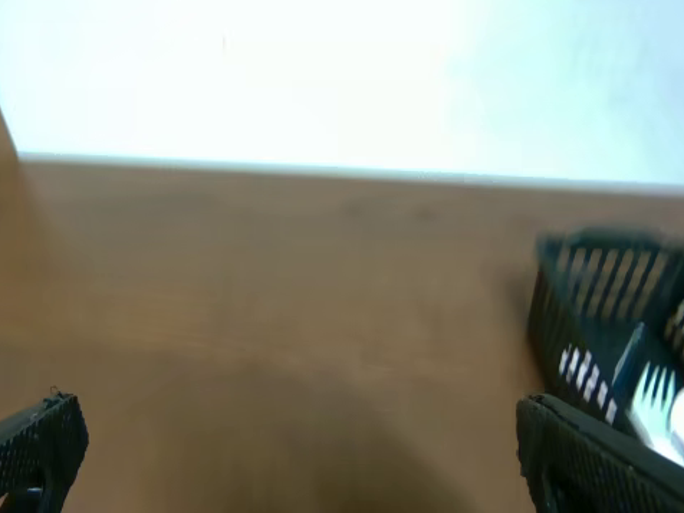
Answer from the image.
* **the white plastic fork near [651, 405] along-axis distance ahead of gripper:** 7.0 inches
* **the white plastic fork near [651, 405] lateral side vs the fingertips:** Right
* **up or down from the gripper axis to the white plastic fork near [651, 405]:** Down
